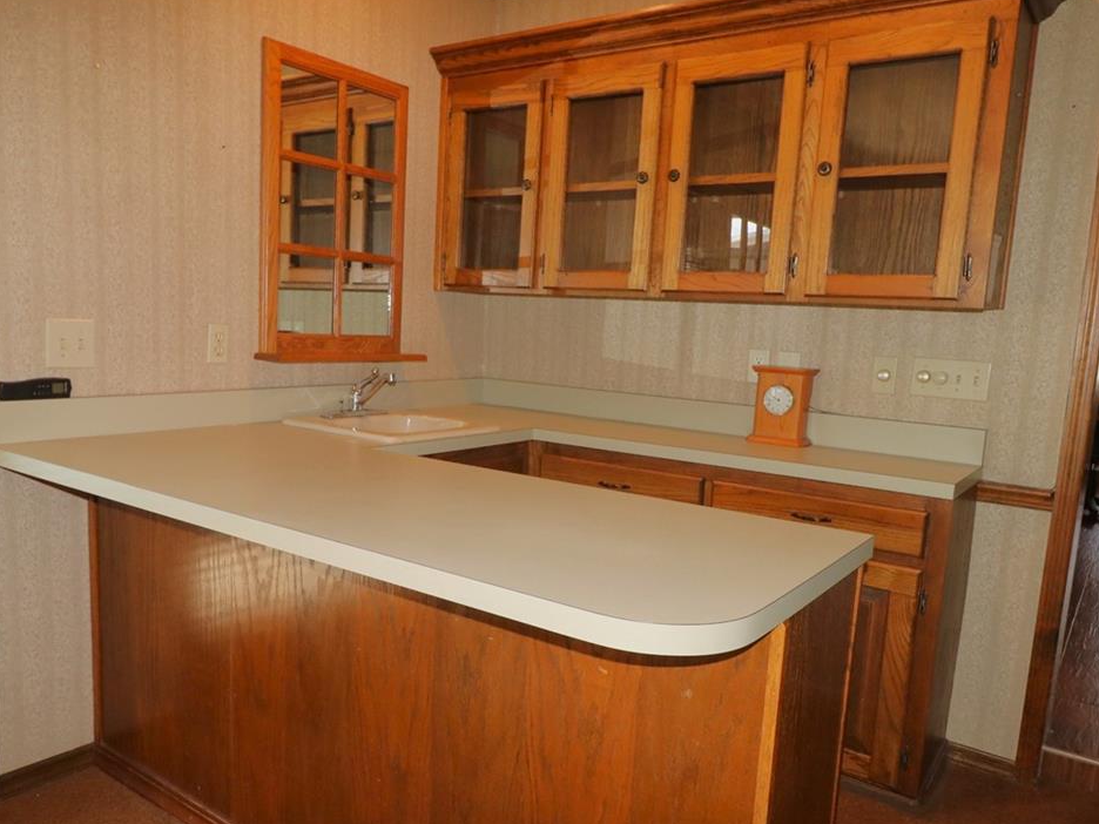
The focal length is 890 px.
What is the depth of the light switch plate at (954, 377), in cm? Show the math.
Edge pixels: (911, 375), (989, 382)
Actual span: about 21.9 cm
Apparent span = sqrt((989 - 911)^2 + (382 - 375)^2) = 78 px
Distance from the camera = focal length * actual span / apparent span = 890 * 21.9 / 78 = 249.9 cm
